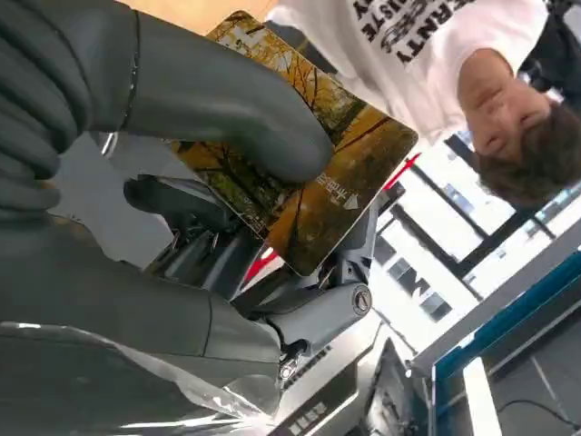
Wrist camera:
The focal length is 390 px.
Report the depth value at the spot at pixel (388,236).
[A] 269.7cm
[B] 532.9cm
B
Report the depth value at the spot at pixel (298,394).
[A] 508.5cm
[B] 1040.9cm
A
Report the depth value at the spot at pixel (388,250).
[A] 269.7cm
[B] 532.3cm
B
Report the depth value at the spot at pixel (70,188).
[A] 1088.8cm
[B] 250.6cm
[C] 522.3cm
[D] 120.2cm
D
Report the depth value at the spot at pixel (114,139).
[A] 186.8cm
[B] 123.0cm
A
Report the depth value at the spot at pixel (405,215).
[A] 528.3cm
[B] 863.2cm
A
